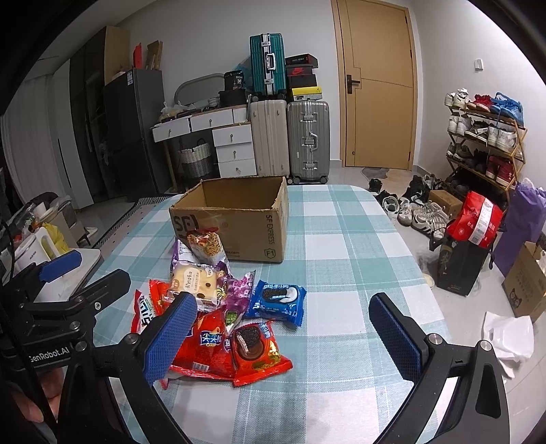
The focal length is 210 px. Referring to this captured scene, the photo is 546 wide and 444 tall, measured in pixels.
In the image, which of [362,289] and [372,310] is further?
[362,289]

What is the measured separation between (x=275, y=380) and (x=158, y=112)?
270.3 centimetres

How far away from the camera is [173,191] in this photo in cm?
218.5

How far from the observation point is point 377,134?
7.717 feet

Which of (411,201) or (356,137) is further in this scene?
(356,137)

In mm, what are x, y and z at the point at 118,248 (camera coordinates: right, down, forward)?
(-480, 35, 472)

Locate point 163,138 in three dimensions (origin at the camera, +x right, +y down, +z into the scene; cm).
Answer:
(-125.9, -104.0, 177.9)

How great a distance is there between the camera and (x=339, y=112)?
7.343 feet

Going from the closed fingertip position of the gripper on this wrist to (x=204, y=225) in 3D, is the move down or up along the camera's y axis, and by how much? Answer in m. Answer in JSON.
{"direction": "up", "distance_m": 0.056}

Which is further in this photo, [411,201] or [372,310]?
[411,201]

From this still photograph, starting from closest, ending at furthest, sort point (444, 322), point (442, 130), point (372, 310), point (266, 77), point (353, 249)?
point (372, 310), point (444, 322), point (353, 249), point (266, 77), point (442, 130)

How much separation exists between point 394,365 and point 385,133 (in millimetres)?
2894

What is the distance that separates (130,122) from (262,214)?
239.9cm

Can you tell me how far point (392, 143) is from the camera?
2394 millimetres

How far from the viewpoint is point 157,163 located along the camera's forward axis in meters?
1.99

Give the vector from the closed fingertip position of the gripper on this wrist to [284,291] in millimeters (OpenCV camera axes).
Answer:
(2, 45, 176)

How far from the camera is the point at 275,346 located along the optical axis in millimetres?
231

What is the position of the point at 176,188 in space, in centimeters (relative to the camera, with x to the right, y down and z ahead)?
(-125.0, -57.3, 221.0)

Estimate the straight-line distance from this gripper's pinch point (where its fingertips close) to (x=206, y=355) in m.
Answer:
0.15

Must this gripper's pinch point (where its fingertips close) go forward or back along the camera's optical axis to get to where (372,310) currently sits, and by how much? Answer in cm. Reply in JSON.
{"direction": "back", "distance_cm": 3.0}

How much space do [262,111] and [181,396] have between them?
2.00 meters

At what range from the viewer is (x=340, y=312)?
0.994 feet

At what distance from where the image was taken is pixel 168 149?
6.430 ft

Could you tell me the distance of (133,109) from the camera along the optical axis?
59.23 inches

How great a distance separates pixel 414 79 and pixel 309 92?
1.76 m

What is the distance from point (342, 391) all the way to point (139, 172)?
2668mm

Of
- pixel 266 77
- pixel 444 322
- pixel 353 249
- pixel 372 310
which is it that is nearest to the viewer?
pixel 372 310
